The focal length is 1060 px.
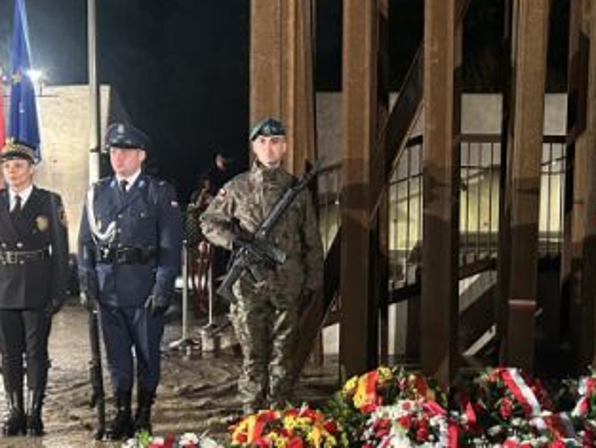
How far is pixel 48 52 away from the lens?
32415 millimetres

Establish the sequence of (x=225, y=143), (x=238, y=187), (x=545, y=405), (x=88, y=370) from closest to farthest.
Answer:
(x=545, y=405) → (x=238, y=187) → (x=88, y=370) → (x=225, y=143)

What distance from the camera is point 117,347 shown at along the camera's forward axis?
20.4ft

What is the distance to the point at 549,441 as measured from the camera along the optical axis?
4206 mm

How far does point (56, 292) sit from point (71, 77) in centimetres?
2877

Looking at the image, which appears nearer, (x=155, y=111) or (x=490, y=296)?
(x=490, y=296)

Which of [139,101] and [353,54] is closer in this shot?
[353,54]

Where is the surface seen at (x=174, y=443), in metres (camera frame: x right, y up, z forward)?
(-0.52, -0.93, 4.61)

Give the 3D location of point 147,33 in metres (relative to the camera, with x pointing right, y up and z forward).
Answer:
(-4.56, 5.87, 34.24)

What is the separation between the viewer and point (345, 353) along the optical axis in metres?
6.25

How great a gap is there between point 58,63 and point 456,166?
2809 cm

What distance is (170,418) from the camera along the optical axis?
6689mm

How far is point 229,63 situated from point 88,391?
2929cm

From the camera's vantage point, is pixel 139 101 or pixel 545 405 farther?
pixel 139 101

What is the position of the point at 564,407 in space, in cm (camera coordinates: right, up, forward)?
(143, -99, 559)

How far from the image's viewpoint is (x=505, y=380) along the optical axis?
5.41 m

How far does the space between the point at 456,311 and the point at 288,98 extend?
1.89 meters

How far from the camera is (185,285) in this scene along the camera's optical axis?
899 cm

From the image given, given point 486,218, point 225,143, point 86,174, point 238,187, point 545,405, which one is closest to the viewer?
point 545,405

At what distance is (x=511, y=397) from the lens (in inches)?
209

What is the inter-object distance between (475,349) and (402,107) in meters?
3.00

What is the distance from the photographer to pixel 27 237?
20.6 ft

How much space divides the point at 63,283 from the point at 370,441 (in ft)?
8.16
